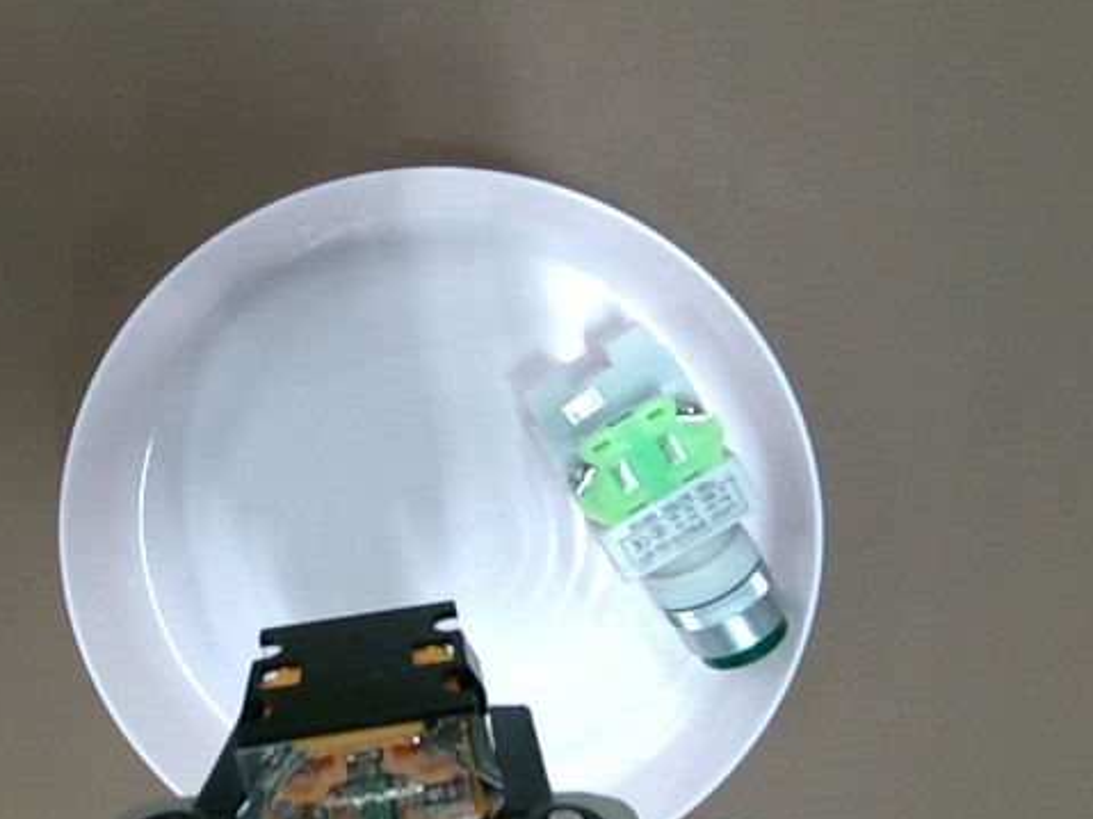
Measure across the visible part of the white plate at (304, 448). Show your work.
Physical size ≈ 17.9 cm
Edge pixels: (69, 460), (820, 522)
Size in the image = √((820 - 69)² + (522 - 460)²) = 754 px
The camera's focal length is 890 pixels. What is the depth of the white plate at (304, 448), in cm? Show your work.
Distance from the camera = focal length × physical size / size in the image = 890 × 17.9 / 754 = 21.1 cm
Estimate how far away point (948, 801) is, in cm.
24.4
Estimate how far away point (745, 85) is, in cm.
20.9
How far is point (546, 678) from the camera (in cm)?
23.6
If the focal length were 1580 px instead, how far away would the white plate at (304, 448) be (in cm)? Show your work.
Distance from the camera = focal length × physical size / size in the image = 1580 × 17.9 / 754 = 37.5 cm
